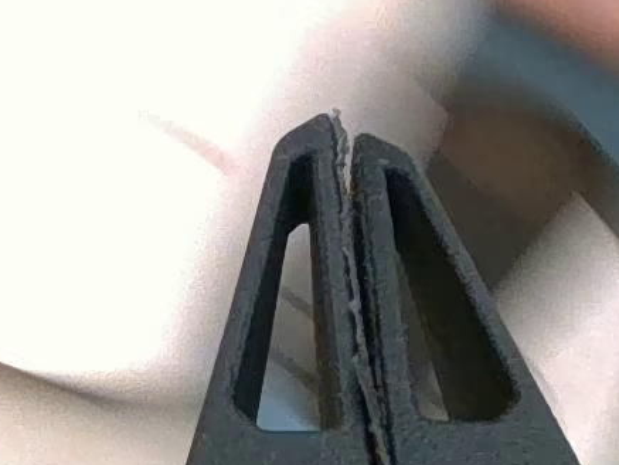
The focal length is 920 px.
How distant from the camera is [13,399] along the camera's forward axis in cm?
36.4

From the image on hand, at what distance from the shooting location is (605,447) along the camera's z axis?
0.45 metres

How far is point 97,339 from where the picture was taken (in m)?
0.35

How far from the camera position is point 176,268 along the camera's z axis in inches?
13.11

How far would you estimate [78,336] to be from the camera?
1.142 feet

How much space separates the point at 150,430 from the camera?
0.38 metres

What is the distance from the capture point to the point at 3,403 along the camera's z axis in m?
0.36

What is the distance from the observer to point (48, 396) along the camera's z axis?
37.0 centimetres
